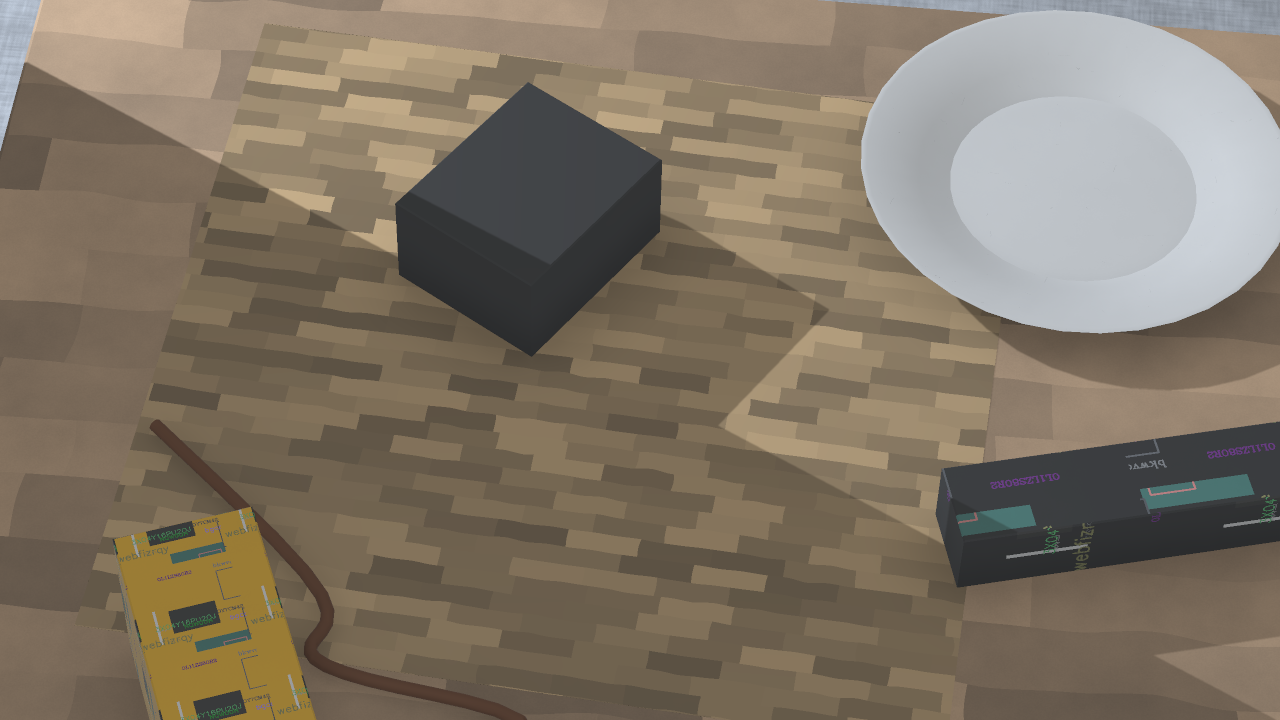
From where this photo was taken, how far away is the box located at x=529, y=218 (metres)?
approximately 1.85 m
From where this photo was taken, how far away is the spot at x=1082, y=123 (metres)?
approximately 1.97 m
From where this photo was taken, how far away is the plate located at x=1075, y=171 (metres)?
approximately 1.95 m
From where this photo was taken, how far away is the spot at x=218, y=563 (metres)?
approximately 1.67 m
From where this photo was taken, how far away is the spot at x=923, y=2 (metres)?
approximately 3.32 m
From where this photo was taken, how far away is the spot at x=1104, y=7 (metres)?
approximately 3.32 m
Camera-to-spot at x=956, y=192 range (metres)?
approximately 1.94 m
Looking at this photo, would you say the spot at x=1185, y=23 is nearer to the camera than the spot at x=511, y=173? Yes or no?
no
